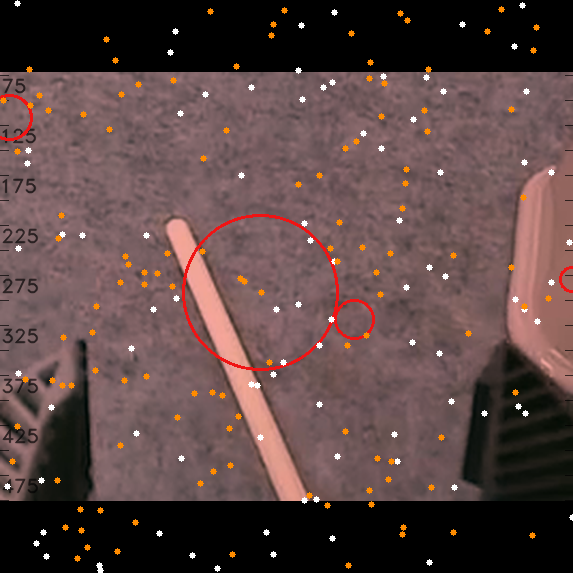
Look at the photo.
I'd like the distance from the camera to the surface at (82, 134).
~252 mm

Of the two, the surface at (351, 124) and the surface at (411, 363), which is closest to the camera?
the surface at (411, 363)

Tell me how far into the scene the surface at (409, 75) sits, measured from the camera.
~290 mm

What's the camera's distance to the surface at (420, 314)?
~242 mm

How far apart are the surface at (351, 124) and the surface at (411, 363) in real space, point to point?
~76 mm

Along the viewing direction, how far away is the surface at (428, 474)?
~219 mm

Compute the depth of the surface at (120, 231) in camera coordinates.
~237 mm

